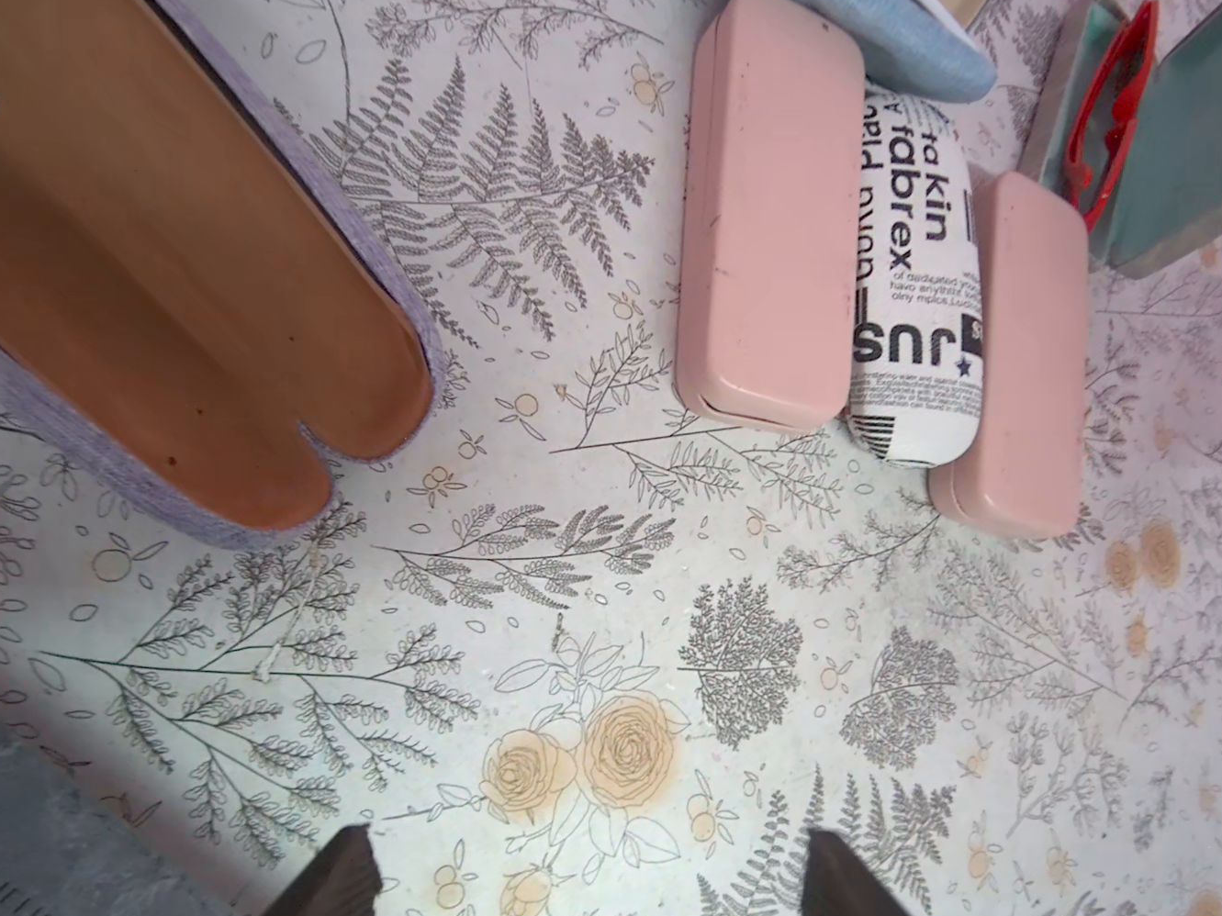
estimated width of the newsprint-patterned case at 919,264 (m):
0.055
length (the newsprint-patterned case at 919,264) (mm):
156
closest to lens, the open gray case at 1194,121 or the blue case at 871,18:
blue case
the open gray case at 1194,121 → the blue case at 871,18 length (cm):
23.2
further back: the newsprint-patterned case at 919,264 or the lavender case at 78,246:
newsprint-patterned case
